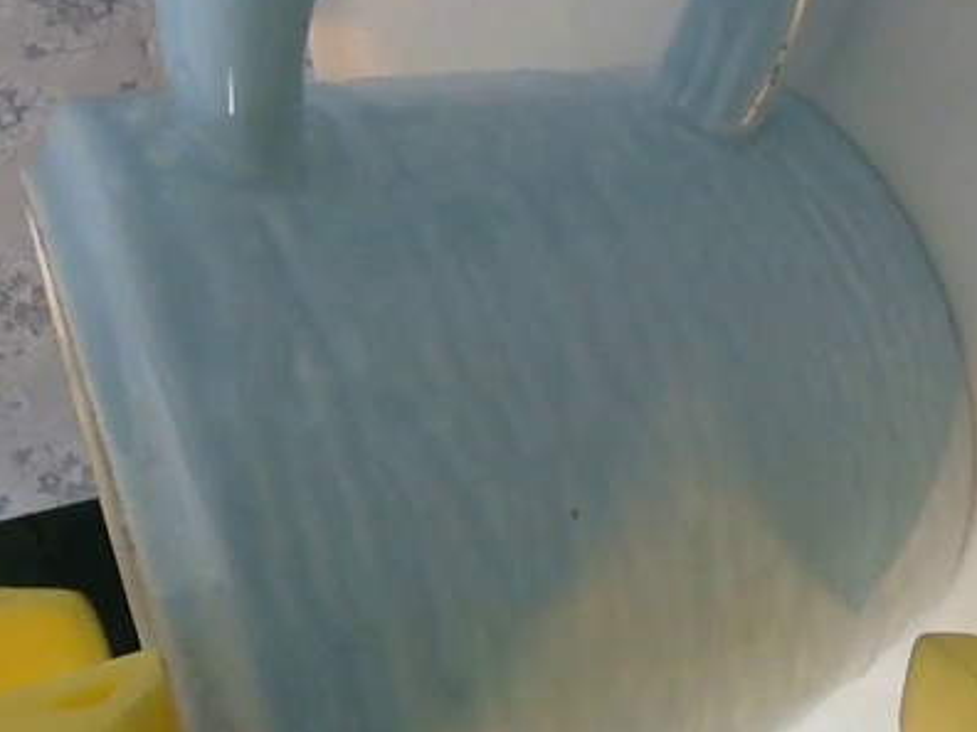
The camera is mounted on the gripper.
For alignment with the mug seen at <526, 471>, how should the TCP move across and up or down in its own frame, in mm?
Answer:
Jog 3 millimetres to the left and 29 millimetres up.
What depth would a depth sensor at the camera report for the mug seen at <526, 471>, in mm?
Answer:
Roughly 76 millimetres.
